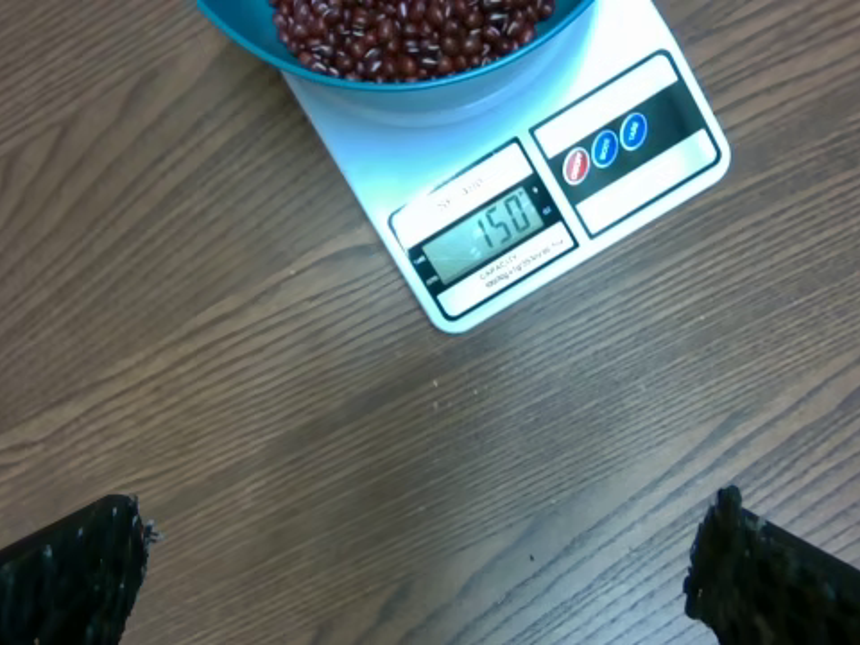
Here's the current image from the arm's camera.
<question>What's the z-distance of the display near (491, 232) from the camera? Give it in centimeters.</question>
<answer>About 26 centimeters from the camera.</answer>
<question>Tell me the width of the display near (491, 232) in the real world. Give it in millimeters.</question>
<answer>20 millimeters wide.</answer>
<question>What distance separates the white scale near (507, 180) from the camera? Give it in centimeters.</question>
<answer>I'd say 26 centimeters.</answer>
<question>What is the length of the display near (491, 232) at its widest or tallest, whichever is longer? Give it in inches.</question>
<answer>Roughly 2 inches.</answer>
